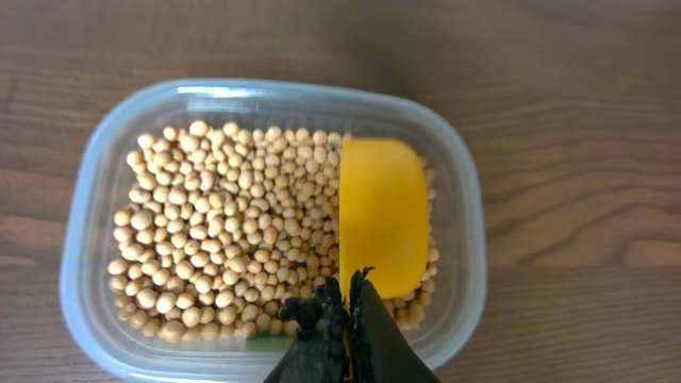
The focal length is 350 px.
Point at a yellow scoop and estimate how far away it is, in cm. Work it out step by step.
Location: (384, 200)
Edge pixels: (339, 218), (427, 218)
Size in pixels = 427 − 339 = 88 px
True size ≈ 3.0 cm
Distance from the camera = focal length × true size ÷ size in pixels = 350 × 3.0 ÷ 88 = 11.9 cm
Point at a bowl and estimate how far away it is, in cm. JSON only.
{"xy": [256, 102], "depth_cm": 15.1}
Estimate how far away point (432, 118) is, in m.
0.154
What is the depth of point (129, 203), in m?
0.139
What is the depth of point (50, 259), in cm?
18.1
